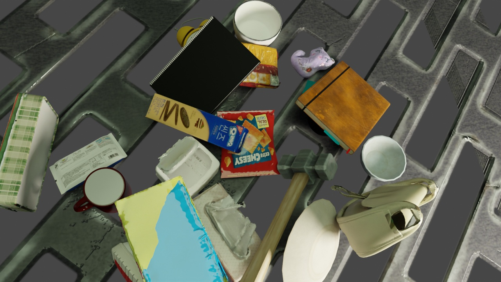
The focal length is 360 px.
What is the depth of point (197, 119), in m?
0.71
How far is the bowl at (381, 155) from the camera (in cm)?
82.1
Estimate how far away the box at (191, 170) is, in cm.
70.1
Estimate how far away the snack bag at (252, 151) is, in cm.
78.1
